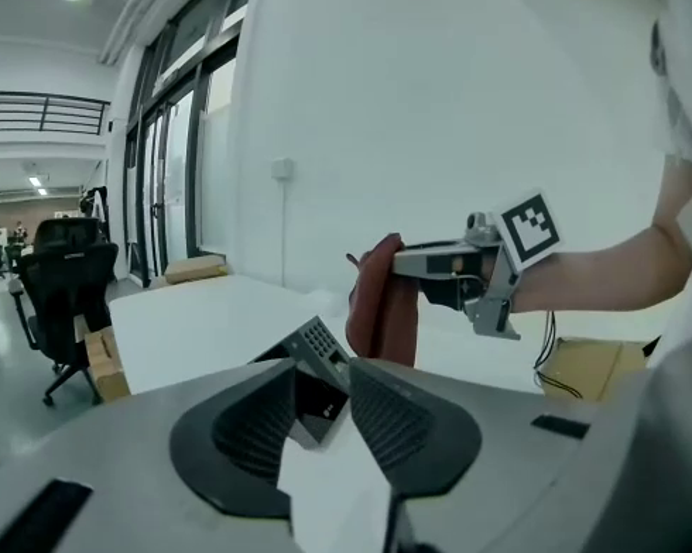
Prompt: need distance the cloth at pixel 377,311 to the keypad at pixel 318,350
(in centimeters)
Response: 12.0

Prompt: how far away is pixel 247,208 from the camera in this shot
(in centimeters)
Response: 92.4

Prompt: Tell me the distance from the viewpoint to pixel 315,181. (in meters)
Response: 0.750

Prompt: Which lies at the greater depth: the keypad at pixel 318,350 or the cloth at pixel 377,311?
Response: keypad

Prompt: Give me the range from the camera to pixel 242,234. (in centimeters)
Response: 97.3

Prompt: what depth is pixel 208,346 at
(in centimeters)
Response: 42.8

